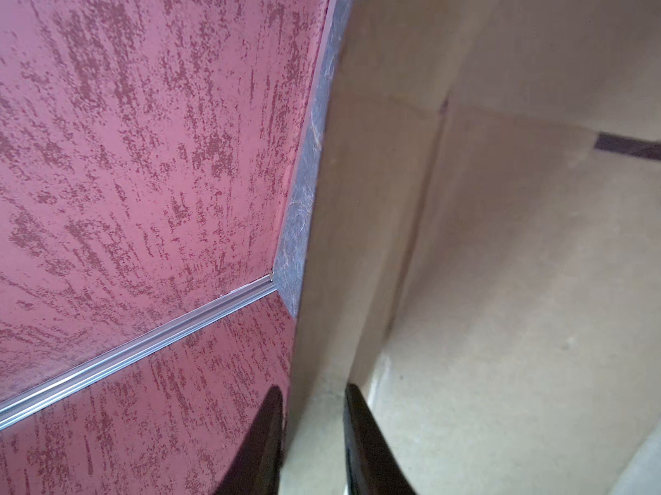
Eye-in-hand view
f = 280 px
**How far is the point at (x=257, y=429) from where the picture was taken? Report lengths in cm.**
about 7.2 centimeters

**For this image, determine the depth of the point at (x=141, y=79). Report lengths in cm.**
about 22.5 centimeters

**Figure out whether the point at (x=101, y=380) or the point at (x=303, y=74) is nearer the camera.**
the point at (x=303, y=74)

